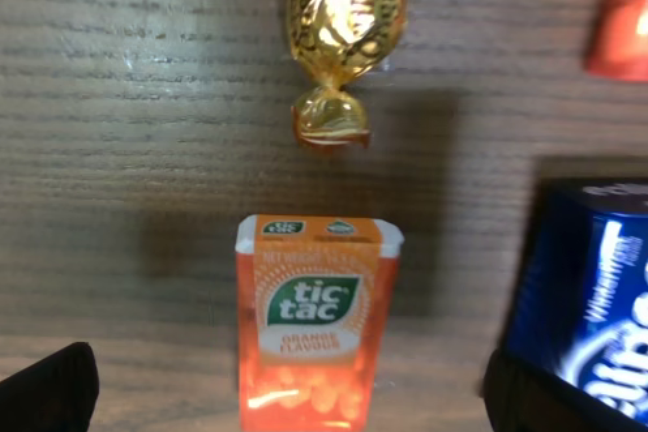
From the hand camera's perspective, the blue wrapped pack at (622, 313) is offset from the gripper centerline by 0.014 m up.
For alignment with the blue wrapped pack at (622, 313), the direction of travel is right.
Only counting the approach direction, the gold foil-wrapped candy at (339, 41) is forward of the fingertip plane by 0.019 m.
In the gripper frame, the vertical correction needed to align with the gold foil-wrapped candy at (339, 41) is 0.069 m up.
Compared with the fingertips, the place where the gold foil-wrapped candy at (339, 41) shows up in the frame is higher.
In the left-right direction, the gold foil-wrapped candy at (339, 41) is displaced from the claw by 0.010 m right.
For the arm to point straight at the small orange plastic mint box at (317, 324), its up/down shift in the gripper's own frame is 0.006 m up.
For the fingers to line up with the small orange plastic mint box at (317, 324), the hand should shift 0.008 m right.
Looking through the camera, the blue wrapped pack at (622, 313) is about 0.094 m away.
